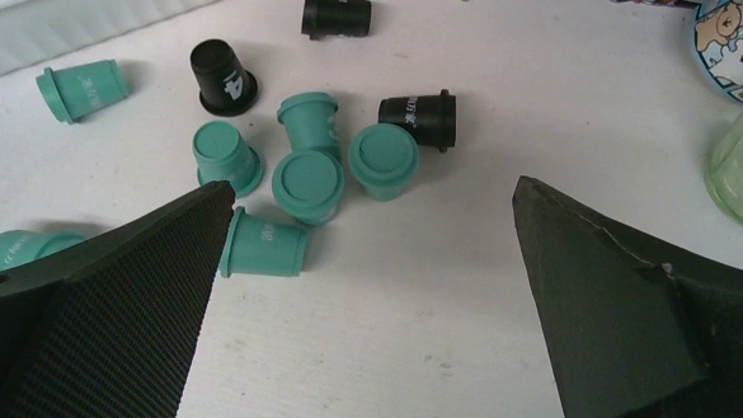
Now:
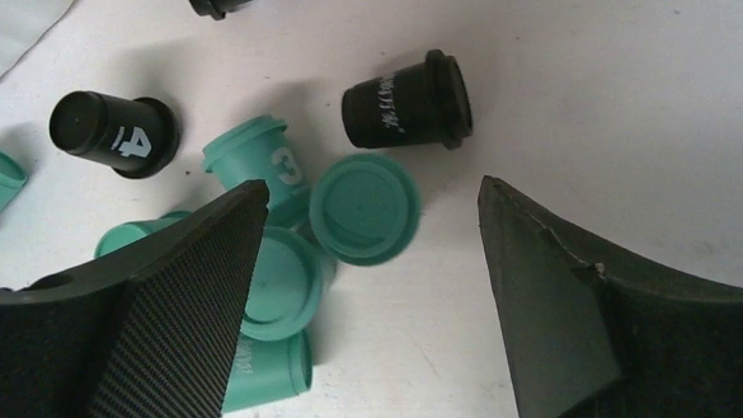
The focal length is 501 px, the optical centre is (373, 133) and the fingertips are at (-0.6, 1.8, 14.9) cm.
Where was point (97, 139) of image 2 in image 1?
[218, 70]
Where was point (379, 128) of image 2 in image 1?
[401, 121]
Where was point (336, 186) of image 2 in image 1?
[371, 136]
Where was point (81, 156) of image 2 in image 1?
[200, 77]
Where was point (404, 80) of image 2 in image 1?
[423, 101]
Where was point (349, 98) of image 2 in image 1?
[386, 102]
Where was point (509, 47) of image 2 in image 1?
[487, 112]
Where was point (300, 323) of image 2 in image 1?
[321, 209]
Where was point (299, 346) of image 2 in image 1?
[304, 241]
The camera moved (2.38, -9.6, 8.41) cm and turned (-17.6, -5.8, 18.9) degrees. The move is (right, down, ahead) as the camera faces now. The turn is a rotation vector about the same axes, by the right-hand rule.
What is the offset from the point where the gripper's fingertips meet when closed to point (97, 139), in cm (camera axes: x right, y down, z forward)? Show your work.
Same point in image 1: (218, 70)
Lens distortion: small
With the camera's turn undone = (218, 70) rotated by (17.6, 5.8, -18.9) degrees = (224, -41)
Shift in y = -41 - 139 = -180 px
Pixels from centre = -41 - 133 = -174 px
Depth = (focal length * move down - pixels from centre * move ahead) / shift = (501 * (-9.6) - (-174) * 8.41) / (-180) = (-4809.6 - (-1463.34)) / (-180) = -3346.26 / (-180) = 18.6 cm
Right of the camera: about -10.4 cm
Down from the camera: about 0.2 cm
Offset = (right, down, depth) - fingertips = (-10.4, 0.2, 18.6) - (-0.6, 1.8, 14.9) = (-9.8, -1.6, 3.7) cm
Is that point where the fingertips would close? no
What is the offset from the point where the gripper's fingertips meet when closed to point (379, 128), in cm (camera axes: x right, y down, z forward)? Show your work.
Same point in image 1: (401, 121)
Lens distortion: small
With the camera's turn undone = (401, 121) rotated by (17.6, 5.8, -18.9) degrees = (423, -55)
Shift in y = -55 - 128 = -183 px
Pixels from centre = -55 - 133 = -188 px
Depth = (focal length * move down - pixels from centre * move ahead) / shift = (501 * (-9.6) - (-188) * 8.41) / (-183) = (-4809.6 - (-1581.08)) / (-183) = -3228.52 / (-183) = 17.6 cm
Right of the camera = (x - centre x) * depth / focal length = (379 - 373) * 17.6 / 501 = 0.2 cm
Down from the camera = (y - centre y) * depth / focal length = (128 - 133) * 17.6 / 501 = -0.2 cm
Offset = (right, down, depth) - fingertips = (0.2, -0.2, 17.6) - (-0.6, 1.8, 14.9) = (0.8, -2.0, 2.7) cm
Is that point where the fingertips would close? no
